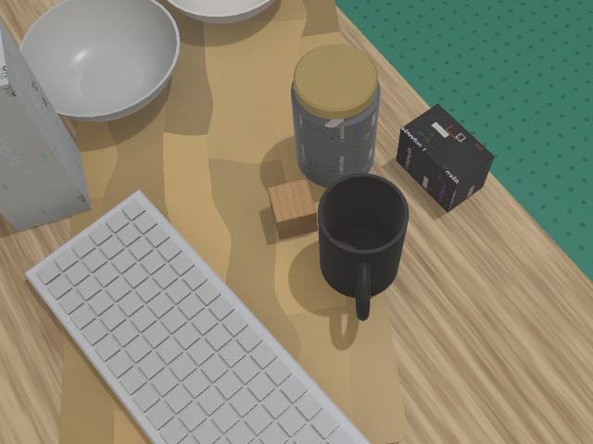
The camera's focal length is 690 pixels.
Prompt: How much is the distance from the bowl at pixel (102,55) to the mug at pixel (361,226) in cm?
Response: ~34.7 cm

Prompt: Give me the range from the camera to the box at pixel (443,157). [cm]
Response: ~61.8 cm

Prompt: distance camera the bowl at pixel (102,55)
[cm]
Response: ~75.6 cm

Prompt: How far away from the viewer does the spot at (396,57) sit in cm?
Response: ~159.3 cm

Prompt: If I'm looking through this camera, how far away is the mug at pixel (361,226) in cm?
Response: ~64.5 cm

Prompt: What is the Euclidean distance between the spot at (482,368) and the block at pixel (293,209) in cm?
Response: ~21.2 cm

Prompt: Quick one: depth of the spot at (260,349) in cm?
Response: ~58.5 cm

